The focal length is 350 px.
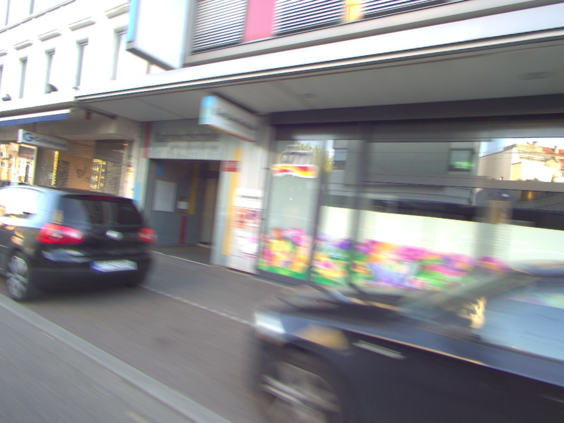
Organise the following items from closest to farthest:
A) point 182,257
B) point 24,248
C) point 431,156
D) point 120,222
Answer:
point 24,248, point 120,222, point 431,156, point 182,257

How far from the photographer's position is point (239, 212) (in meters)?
7.88

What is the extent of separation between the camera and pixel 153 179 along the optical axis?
10019 mm

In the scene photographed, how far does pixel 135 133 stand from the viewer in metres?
10.2

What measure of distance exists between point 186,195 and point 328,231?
5846 mm

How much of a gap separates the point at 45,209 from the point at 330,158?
15.4ft

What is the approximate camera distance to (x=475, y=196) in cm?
830

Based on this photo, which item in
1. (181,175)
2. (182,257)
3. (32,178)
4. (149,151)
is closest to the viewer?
(182,257)

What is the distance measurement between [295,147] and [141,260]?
11.9 ft

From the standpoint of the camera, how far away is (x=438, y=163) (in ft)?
25.3

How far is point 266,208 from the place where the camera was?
7.43 meters

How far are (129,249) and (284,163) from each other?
348cm

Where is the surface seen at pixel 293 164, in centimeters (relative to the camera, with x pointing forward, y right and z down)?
(721, 24, -93)

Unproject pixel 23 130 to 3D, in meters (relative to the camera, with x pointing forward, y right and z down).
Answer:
(13.00, -9.20, -2.78)

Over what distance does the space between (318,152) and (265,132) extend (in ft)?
4.57

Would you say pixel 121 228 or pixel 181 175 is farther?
pixel 181 175

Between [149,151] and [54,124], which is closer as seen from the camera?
[149,151]

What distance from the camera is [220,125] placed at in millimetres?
6667

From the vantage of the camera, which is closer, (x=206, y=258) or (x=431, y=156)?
(x=431, y=156)

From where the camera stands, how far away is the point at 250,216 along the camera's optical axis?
7.66m

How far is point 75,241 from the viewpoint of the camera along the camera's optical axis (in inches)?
179

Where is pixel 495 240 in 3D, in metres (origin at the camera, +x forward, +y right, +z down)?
(5.12, 3.24, 0.43)

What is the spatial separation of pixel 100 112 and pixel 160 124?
1522 millimetres
